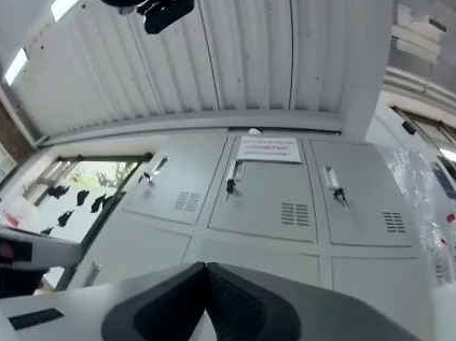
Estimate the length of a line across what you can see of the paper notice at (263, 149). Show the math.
Real span ≈ 21.9 cm
Opposite edges: (239, 148), (299, 151)
Span in the image = √((299 − 239)² + (151 − 148)²) = 60 px
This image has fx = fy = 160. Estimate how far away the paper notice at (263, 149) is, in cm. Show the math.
Depth = focal length × real span / span in the image = 160 × 21.9 / 60 = 58.4 cm
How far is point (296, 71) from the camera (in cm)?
116.7
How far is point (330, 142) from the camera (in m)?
0.530
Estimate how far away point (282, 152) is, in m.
0.536
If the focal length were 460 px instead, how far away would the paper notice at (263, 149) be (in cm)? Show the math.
Depth = focal length × real span / span in the image = 460 × 21.9 / 60 = 167.9 cm
